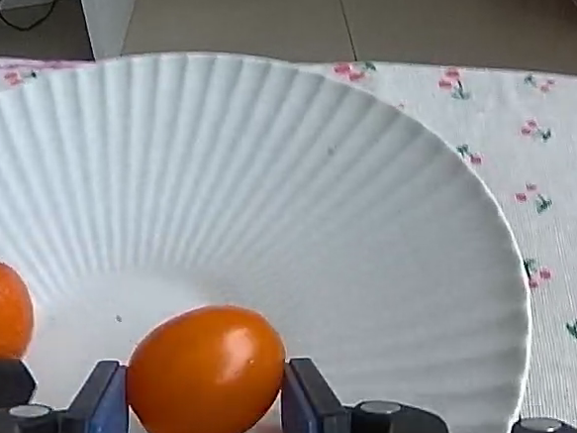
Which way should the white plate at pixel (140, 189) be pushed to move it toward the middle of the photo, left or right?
right
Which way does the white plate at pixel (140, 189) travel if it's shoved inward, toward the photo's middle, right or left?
right
